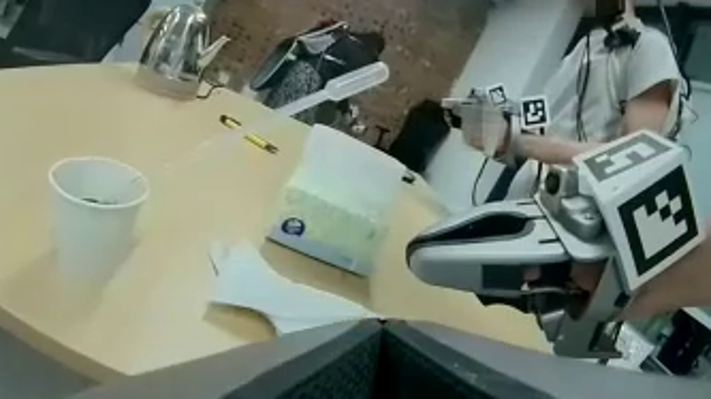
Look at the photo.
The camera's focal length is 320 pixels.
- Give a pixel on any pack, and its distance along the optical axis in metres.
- (334, 210), 0.373m
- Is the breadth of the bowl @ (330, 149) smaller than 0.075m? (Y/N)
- I don't see any bowl in this image.
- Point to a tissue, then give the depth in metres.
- (270, 293), 0.276m
